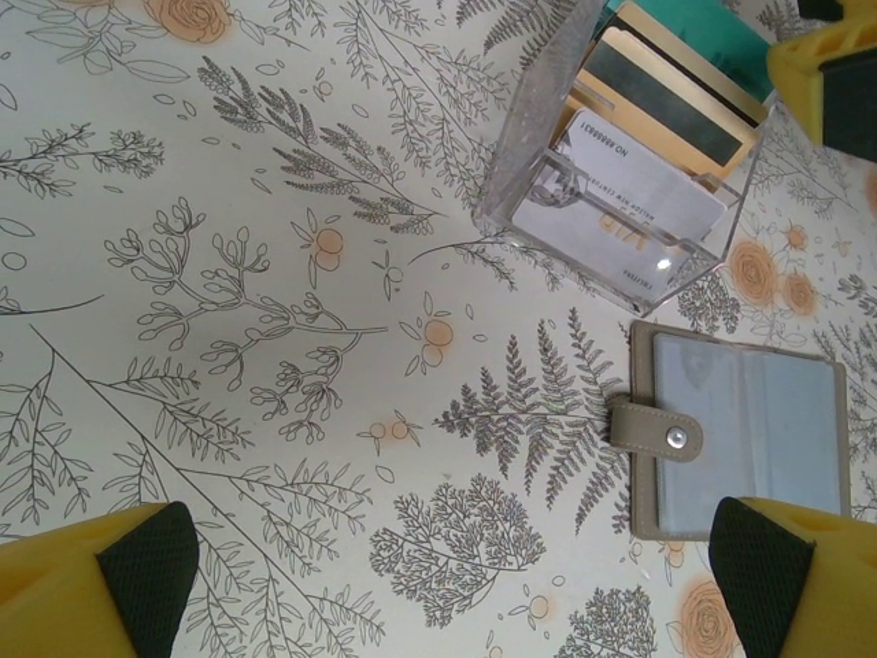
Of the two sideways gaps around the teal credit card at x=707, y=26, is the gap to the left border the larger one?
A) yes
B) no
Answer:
A)
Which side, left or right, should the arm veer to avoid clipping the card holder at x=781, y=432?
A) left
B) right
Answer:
A)
